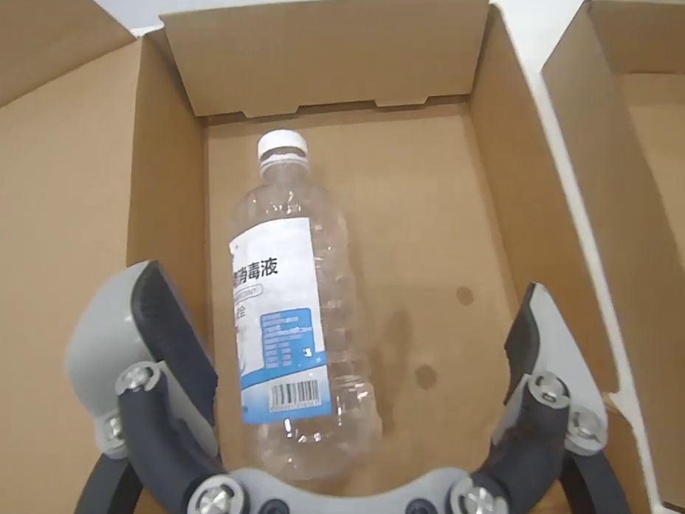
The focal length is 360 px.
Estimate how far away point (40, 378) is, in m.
0.163
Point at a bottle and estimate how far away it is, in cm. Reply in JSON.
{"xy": [306, 390], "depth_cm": 14.9}
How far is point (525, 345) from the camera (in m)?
0.099
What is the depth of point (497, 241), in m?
0.238
